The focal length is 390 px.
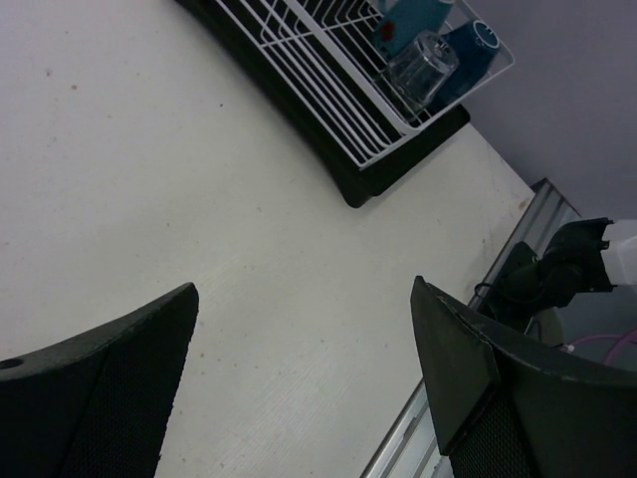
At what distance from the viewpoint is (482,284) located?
0.538 m

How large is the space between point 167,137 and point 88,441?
39.8 cm

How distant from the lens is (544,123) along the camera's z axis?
0.684 metres

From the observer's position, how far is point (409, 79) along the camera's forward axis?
506 mm

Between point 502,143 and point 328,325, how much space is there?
54.6cm

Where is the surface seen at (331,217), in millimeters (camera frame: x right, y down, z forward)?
(9, -30, 484)

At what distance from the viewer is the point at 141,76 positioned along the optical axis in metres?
0.446

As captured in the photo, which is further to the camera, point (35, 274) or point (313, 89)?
point (313, 89)

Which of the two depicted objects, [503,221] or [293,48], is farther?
[503,221]

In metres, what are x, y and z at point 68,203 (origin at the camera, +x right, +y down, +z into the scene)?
(-0.238, -0.036, 0.357)

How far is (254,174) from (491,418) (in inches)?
16.00

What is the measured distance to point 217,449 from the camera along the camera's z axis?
32.9 centimetres

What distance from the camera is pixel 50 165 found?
0.363 m

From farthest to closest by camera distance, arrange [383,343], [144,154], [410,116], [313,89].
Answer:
1. [410,116]
2. [313,89]
3. [383,343]
4. [144,154]

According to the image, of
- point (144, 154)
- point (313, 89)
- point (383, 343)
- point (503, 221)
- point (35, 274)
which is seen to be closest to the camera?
point (35, 274)

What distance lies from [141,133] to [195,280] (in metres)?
0.174

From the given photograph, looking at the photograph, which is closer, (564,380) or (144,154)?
(564,380)

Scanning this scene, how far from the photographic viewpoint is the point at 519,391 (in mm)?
80

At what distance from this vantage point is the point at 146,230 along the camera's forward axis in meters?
0.378

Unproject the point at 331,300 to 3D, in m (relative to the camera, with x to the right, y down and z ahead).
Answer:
(0.008, 0.065, 0.437)

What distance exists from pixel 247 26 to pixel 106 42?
0.167 metres

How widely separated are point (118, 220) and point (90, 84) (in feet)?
0.544

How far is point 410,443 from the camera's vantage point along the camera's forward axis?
0.408 metres
